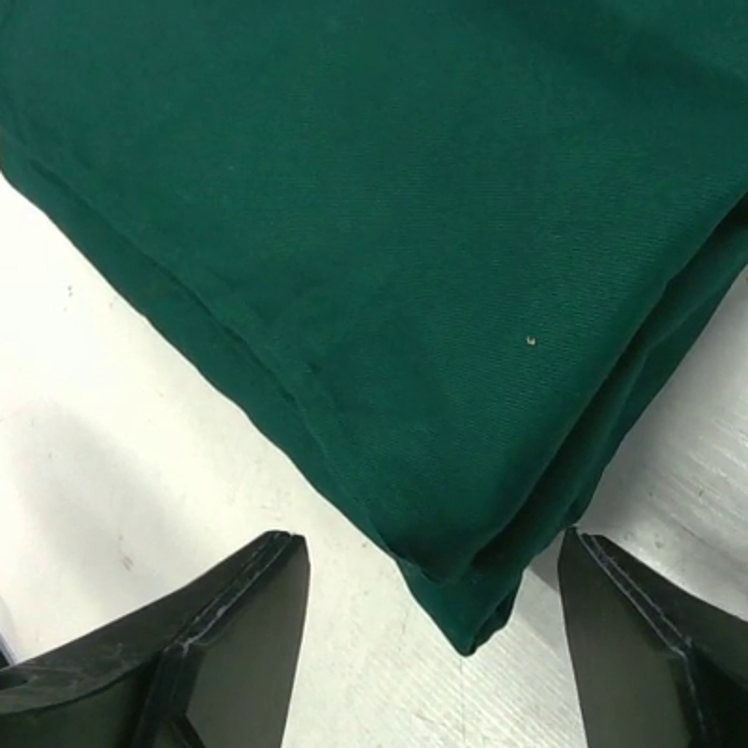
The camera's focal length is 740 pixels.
Distance from the fingertips to the green cloth at (440, 232): 2.8 inches.
